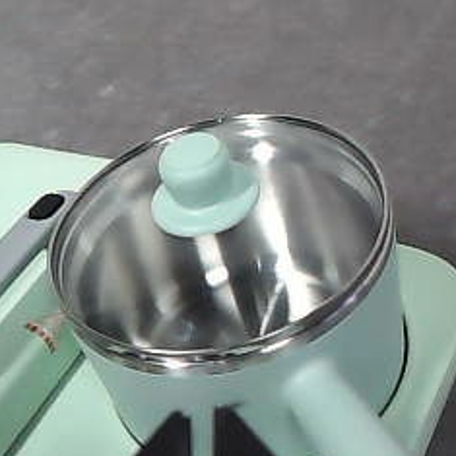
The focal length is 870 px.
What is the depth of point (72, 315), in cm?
37.2
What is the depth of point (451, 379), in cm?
42.6
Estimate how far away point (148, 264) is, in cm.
40.3
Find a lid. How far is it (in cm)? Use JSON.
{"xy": [235, 233], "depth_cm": 37.3}
